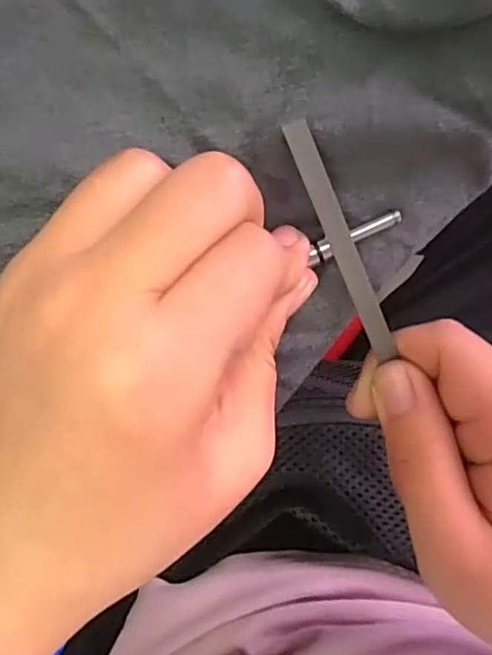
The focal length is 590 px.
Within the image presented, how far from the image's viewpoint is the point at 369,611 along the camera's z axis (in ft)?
0.93

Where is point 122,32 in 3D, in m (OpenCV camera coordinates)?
(-0.035, -0.082, 0.156)

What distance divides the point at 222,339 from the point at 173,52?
0.291ft

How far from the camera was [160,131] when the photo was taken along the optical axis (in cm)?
16.4

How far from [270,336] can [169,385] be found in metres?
0.05

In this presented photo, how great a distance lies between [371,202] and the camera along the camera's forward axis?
6.72 inches

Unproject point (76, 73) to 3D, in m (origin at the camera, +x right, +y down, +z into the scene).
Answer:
(-0.047, -0.071, 0.158)

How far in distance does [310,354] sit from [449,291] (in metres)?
0.29

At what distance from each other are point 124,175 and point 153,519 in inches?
2.96

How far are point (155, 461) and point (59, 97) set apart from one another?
103mm

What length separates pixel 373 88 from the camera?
0.16 meters

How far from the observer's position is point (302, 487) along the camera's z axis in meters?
0.30

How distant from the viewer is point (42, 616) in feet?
0.49

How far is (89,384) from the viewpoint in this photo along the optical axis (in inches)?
4.63

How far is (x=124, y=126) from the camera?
0.532 feet

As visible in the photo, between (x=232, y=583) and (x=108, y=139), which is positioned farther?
(x=232, y=583)

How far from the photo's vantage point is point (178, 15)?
0.506 feet

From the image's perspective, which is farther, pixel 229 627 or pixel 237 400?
pixel 229 627

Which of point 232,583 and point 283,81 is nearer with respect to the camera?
point 283,81

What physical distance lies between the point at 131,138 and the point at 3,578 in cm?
11.0

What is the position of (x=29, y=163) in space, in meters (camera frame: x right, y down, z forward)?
(-0.059, -0.046, 0.161)
